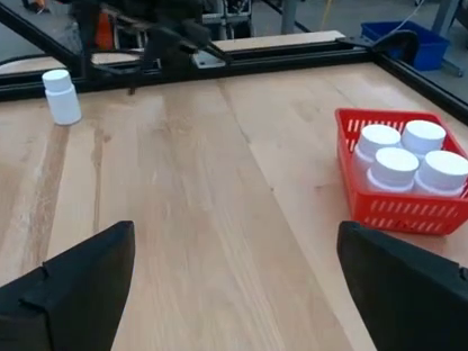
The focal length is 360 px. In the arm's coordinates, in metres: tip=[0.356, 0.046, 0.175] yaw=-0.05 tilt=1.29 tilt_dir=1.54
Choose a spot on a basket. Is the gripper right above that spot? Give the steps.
Basket: pixel (398, 212)
Spot straight below the gripper: below the picture
Gap right in the picture: about 0.161 m
Gap up in the picture: about 0.166 m
Picture right, in the arm's axes = (cos(yaw), sin(yaw)) = (cos(-0.05), sin(-0.05)) = (0.999, -0.050)
Picture up, in the arm's axes = (-sin(yaw), cos(yaw)) = (0.050, 0.999)
Move = gap right * picture right + gap up * picture up = 0.161 * (0.999, -0.050) + 0.166 * (0.050, 0.999) = (0.169, 0.158) m
Target = tip + move = (0.356, 0.046) + (0.169, 0.158) = (0.525, 0.204) m
Length of the move = sqrt(0.169^2 + 0.158^2) = 0.231 m
Lined up (within 0.02 m)? 0.231 >= 0.02, so no
